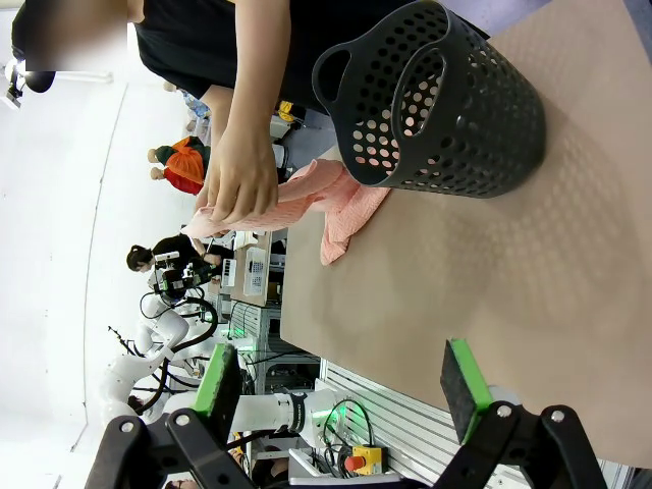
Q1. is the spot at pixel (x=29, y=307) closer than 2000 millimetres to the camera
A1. No

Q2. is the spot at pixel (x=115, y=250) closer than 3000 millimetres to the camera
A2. No

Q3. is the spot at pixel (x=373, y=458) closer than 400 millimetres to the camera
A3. No

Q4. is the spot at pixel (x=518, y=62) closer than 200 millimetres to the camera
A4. No

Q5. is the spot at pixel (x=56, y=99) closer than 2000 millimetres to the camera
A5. No

